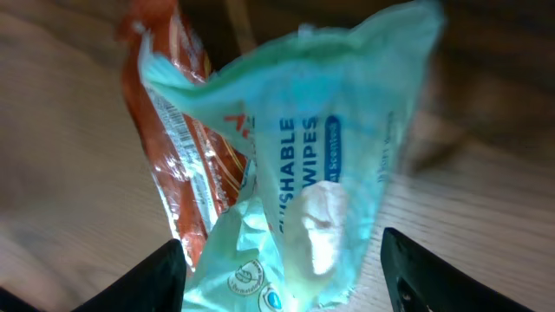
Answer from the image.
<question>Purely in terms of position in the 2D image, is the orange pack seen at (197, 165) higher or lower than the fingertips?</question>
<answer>higher</answer>
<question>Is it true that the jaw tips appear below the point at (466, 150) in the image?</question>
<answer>yes</answer>
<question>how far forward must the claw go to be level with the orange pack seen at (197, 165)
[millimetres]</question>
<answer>about 28 millimetres</answer>
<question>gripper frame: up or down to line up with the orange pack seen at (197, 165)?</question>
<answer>up</answer>
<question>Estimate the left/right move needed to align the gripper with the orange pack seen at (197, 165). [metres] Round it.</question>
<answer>left: 0.03 metres</answer>
